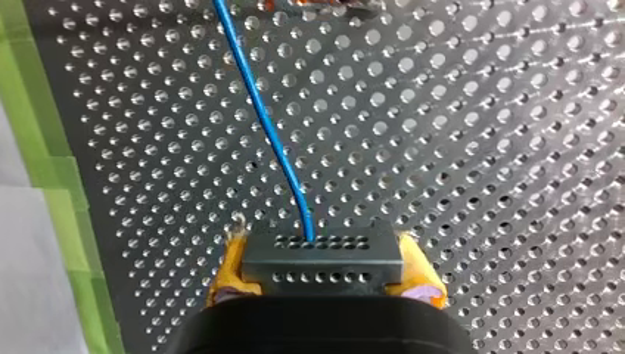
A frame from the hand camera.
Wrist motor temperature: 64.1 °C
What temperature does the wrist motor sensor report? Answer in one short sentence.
The wrist motor is at 64.1 °C.
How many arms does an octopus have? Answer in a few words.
Eight arms
Quick one: depth of point (x=605, y=160)?
It's roughly 28.8 cm from the lens.
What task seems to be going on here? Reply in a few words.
Plugging in or unplugging a wire
Identify whichever of point (x=373, y=188) and the dark connector block at (x=322, y=251) lies farther from the camera.
Probably point (x=373, y=188).
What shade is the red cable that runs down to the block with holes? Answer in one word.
Blue
what's the real distance the dark connector block at (x=322, y=251) to point (x=610, y=252)
About 28.1 cm.
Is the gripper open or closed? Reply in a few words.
Closed around a block
